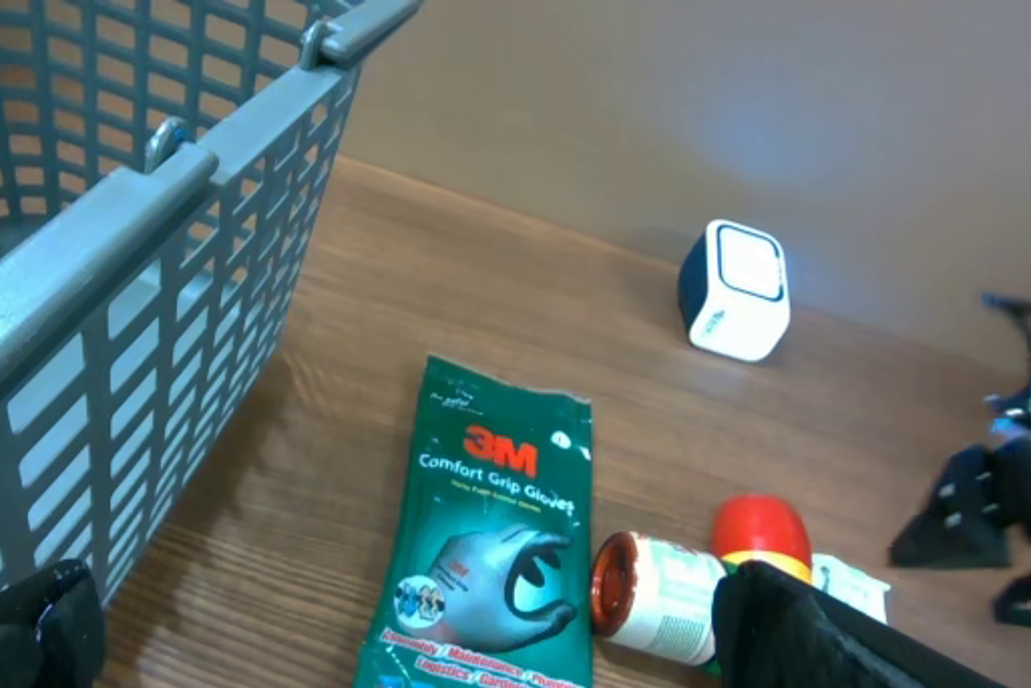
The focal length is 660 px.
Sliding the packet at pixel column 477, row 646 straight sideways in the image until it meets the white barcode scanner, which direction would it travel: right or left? Right.
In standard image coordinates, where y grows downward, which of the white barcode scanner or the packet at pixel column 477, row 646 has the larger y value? The packet.
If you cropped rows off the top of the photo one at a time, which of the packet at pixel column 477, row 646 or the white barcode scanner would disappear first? The white barcode scanner.
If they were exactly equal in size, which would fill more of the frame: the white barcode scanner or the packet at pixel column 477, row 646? The packet.
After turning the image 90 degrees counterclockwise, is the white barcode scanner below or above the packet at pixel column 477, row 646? Above.
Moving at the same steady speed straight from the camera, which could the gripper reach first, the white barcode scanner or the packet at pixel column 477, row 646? The packet.
